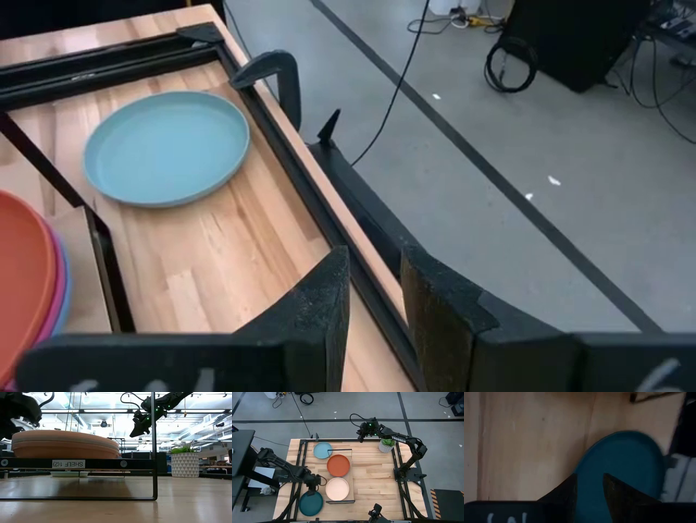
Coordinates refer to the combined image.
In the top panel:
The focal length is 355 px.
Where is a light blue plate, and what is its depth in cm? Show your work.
Position in the image: (169, 147)
Opposite edges: (85, 149), (248, 149)
Span in the image = 248 - 85 = 163 px
Real span: about 18.6 cm
Depth = focal length * real span / span in the image = 355 * 18.6 / 163 = 40.5 cm
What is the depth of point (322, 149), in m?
0.942
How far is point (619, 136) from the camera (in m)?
1.802
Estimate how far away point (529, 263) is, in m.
1.325
